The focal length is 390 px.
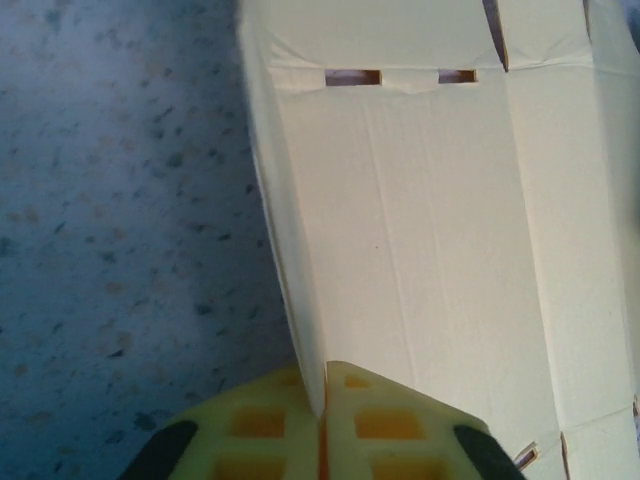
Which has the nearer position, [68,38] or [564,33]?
[68,38]

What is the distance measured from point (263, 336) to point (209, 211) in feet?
0.111

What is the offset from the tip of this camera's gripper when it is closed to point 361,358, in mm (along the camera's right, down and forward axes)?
(11, 0, 18)

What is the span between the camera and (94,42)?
83mm

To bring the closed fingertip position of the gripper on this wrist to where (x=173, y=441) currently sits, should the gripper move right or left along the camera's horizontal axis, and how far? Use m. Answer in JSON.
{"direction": "left", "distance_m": 0.023}

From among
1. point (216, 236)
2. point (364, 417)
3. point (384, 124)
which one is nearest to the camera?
point (364, 417)

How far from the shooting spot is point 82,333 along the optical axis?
3.09 inches

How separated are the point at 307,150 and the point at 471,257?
0.067 meters

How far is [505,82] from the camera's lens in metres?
0.141

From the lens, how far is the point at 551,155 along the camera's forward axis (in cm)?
14.8

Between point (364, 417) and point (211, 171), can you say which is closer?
point (364, 417)

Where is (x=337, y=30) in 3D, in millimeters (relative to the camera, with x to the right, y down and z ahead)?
(5, -61, 113)

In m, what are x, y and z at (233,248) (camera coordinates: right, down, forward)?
(-0.021, 0.002, 0.096)

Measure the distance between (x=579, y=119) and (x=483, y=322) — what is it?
0.092 m

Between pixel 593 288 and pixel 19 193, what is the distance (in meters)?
0.188

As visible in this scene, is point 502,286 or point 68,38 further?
point 502,286

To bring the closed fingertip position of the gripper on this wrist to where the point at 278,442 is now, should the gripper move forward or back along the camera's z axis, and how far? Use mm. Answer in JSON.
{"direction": "back", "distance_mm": 34}

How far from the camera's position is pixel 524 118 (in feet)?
0.473

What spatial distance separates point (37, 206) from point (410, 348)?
102 mm

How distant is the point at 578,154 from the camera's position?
0.153 m

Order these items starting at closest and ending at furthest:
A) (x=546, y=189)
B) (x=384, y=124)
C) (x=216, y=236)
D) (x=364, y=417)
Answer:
(x=364, y=417), (x=216, y=236), (x=384, y=124), (x=546, y=189)

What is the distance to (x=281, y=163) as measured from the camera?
10.2 centimetres

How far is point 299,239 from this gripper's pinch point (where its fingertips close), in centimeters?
3.6

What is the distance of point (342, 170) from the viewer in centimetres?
11.1

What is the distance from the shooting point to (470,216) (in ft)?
0.432

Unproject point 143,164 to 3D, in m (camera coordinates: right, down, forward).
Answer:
(-0.039, -0.017, 0.087)

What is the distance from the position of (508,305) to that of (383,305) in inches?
2.13
